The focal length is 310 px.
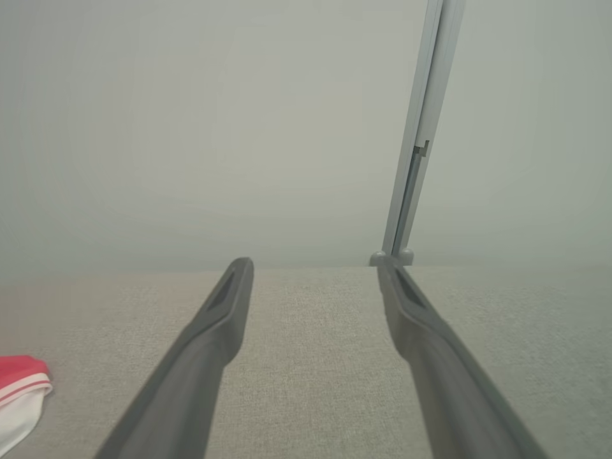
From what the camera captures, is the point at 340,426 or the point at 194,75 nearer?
the point at 340,426

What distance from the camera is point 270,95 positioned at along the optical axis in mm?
578

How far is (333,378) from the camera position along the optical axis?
254 mm

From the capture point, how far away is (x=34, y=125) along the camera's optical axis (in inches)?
21.24

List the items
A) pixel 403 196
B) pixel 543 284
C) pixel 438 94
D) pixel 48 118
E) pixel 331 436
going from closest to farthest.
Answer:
pixel 331 436
pixel 543 284
pixel 48 118
pixel 438 94
pixel 403 196

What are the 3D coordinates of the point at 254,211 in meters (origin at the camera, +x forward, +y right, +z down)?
(0.667, -0.109, -0.037)

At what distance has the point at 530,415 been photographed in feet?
0.74

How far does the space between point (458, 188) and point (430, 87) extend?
0.779 feet

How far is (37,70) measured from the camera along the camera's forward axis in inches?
20.02

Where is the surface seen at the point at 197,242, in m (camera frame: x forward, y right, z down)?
(0.677, -0.230, 0.028)

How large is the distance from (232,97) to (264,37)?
11.3 cm

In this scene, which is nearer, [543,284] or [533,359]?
[533,359]

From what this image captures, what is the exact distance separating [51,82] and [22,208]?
244 millimetres

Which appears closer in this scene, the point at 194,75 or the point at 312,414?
the point at 312,414

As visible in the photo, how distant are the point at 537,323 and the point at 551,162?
568mm

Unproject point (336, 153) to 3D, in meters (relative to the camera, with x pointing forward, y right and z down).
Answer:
(0.641, 0.062, -0.155)

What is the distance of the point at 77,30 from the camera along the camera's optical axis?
0.50m

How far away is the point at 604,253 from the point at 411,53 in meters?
0.83

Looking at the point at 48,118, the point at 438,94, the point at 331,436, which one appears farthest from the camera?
the point at 438,94

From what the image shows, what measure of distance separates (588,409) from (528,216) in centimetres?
66.3

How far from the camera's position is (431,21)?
22.21 inches

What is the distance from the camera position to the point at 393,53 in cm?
57.7

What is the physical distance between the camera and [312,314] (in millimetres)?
334
